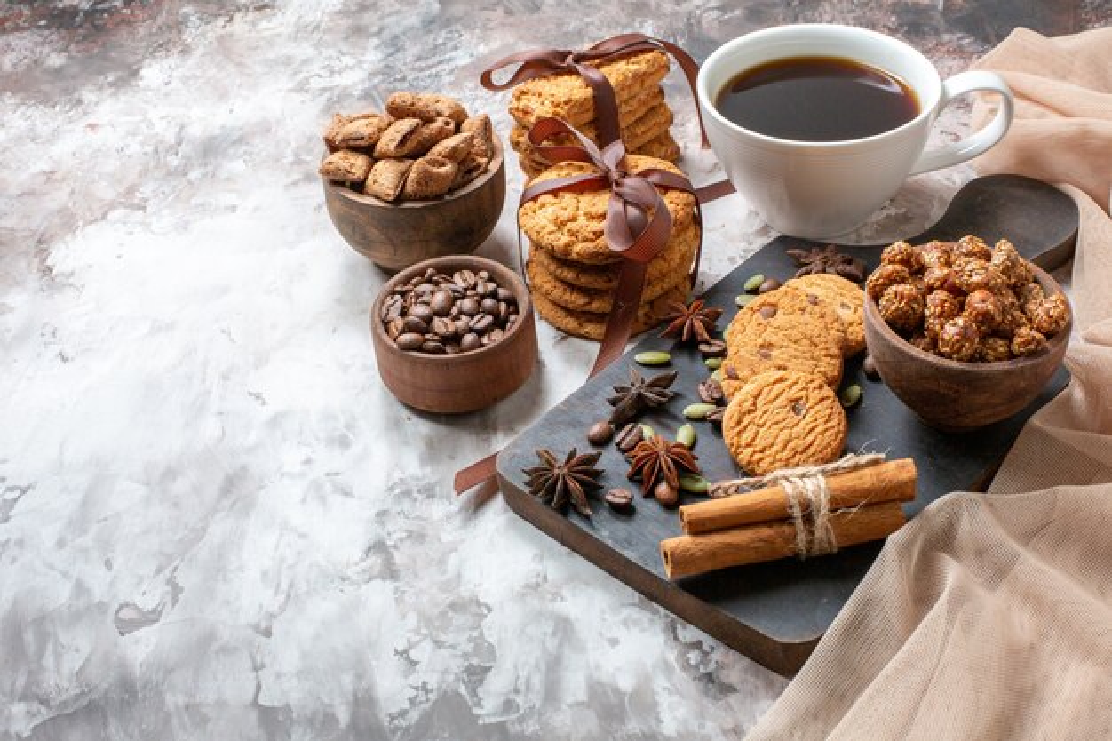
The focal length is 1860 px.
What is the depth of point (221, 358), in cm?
76.9
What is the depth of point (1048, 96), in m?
0.814
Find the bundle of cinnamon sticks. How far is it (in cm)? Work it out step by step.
Location: (777, 526)
Edges: (661, 551), (913, 489)
Size in the image = sqrt((913 - 661)^2 + (551 - 489)^2) = 260 px
Physical size: about 8.9 cm
Distance from the camera = focal length * physical size / size in the image = 1860 * 8.9 / 260 = 63.7 cm
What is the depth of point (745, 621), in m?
0.628
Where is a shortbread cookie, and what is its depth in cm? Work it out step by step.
Location: (588, 212)
Edges: (521, 226), (693, 196)
Size in the image = sqrt((693 - 521)^2 + (226 - 196)^2) = 175 px
Physical size: about 6.9 cm
Distance from the camera = focal length * physical size / size in the image = 1860 * 6.9 / 175 = 73.3 cm
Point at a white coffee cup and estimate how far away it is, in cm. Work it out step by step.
Location: (835, 166)
Edges: (711, 144), (1009, 116)
Size in the image = sqrt((1009 - 711)^2 + (144 - 116)^2) = 299 px
Physical size: about 12.3 cm
Distance from the camera = focal length * physical size / size in the image = 1860 * 12.3 / 299 = 76.5 cm
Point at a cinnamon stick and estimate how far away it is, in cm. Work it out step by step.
Location: (773, 541)
Edges: (663, 558), (905, 517)
Size in the image = sqrt((905 - 663)^2 + (558 - 517)^2) = 245 px
Physical size: about 8.4 cm
Distance from the camera = focal length * physical size / size in the image = 1860 * 8.4 / 245 = 63.8 cm
